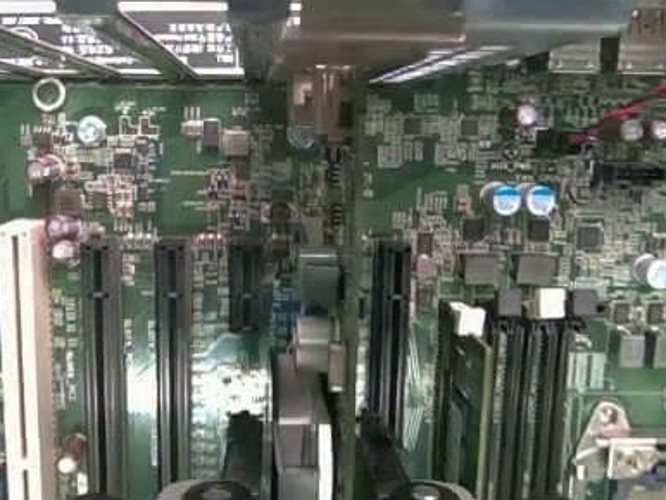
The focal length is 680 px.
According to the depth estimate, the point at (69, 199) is 181 mm from the camera.
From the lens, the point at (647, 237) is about 203 mm away.
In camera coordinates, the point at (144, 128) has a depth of 182 mm.
